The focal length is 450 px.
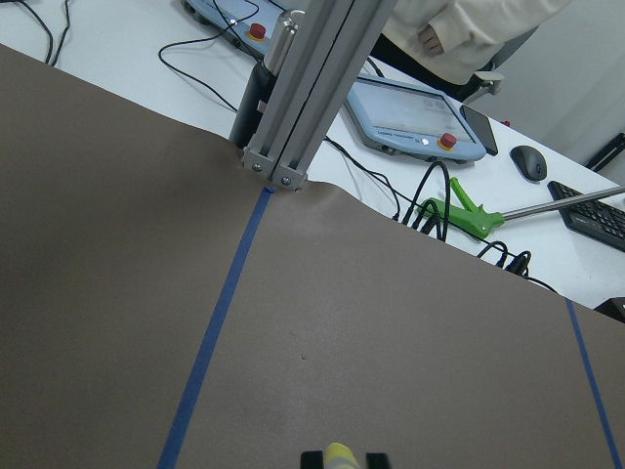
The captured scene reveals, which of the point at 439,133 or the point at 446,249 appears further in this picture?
the point at 439,133

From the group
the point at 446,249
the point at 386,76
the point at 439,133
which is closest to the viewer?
the point at 446,249

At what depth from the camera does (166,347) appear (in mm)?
320

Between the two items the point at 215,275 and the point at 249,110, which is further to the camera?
the point at 249,110

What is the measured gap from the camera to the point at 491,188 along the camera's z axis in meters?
0.891

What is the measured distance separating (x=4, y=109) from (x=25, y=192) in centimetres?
10.1

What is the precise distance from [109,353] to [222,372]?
7.6 centimetres

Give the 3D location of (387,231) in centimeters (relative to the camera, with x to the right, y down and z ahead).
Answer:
(8.3, -0.6, 50.5)

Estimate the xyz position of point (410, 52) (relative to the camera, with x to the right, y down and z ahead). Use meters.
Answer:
(0.232, -0.435, 1.072)

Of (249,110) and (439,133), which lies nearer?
(249,110)

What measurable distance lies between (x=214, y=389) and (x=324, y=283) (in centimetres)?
14.4

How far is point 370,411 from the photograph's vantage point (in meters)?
0.352

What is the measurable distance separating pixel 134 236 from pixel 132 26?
527mm

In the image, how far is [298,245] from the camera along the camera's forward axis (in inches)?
17.13

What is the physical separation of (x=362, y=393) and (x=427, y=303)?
0.136m

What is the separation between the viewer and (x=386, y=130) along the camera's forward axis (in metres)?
0.806

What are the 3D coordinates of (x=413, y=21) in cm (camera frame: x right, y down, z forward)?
(22.8, -48.5, 102.5)

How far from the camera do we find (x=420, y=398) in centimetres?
37.9

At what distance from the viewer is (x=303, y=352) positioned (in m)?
0.362

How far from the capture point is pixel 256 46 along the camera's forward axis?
0.808m

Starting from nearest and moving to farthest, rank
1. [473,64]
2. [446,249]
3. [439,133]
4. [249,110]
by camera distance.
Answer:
[249,110], [446,249], [439,133], [473,64]

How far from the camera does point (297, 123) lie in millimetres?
433

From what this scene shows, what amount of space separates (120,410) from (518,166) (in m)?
0.959
